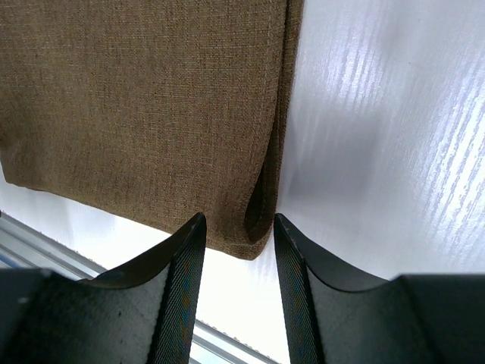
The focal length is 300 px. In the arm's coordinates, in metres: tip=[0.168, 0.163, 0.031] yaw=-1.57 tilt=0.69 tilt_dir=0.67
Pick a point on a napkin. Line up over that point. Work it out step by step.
Napkin: at (136, 98)
Going straight down, the gripper lands at: (248, 208)
Gap right in the image ~ -0.074 m
Gap up in the image ~ 0.053 m
Image right, in the arm's axes = (cos(yaw), sin(yaw)) = (cos(-1.57), sin(-1.57)) = (0.001, -1.000)
Image up, in the arm's axes = (-sin(yaw), cos(yaw)) = (1.000, 0.001)
Move = gap right * image right + gap up * image up = -0.074 * (0.001, -1.000) + 0.053 * (1.000, 0.001) = (0.053, 0.074) m
Goal = tip + move = (0.168, 0.163) + (0.053, 0.074) = (0.221, 0.237) m
Distance to move = sqrt(0.053**2 + 0.074**2) = 0.091 m
Lined up already (within 0.02 m)? 0.091 >= 0.02, so no
